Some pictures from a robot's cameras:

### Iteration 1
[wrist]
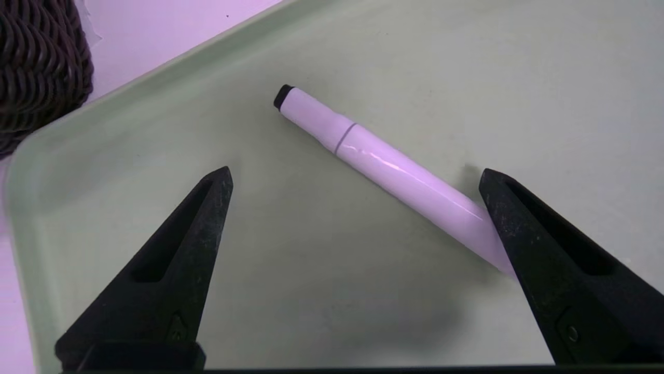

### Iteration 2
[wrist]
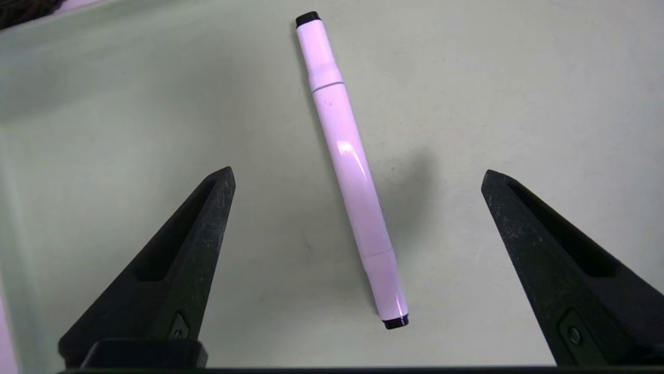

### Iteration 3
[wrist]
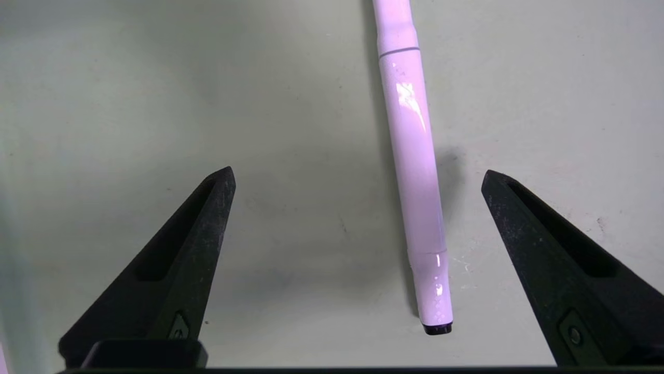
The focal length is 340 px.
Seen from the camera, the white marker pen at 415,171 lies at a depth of 13.5 centimetres.
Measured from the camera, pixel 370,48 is 14.2 centimetres away.
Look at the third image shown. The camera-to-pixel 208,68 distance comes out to 14.4 centimetres.
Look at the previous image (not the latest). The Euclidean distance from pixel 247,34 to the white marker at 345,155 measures 8.3 centimetres.
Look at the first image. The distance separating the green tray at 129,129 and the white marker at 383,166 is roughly 14.1 centimetres.
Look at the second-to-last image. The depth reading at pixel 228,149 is 17.4 centimetres.
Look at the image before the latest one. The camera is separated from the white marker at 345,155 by 15.8 centimetres.
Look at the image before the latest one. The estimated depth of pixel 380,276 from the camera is 16.2 centimetres.
